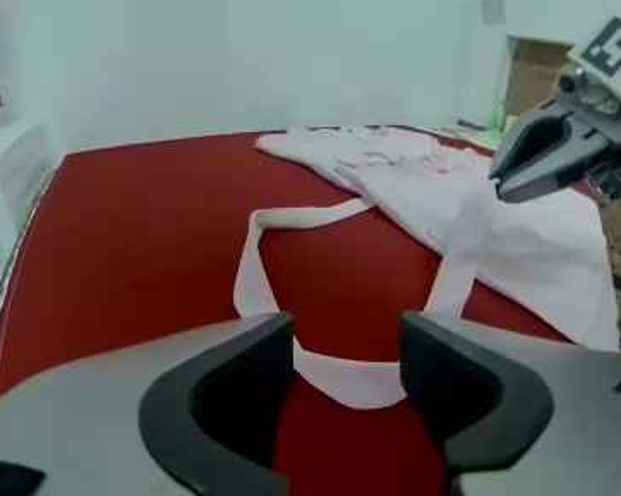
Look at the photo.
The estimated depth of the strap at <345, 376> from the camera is 6.1 in.
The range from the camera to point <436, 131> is 38.1 in.
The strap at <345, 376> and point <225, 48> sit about 27.1 in from each other.
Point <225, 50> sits 19.8 in from the camera.
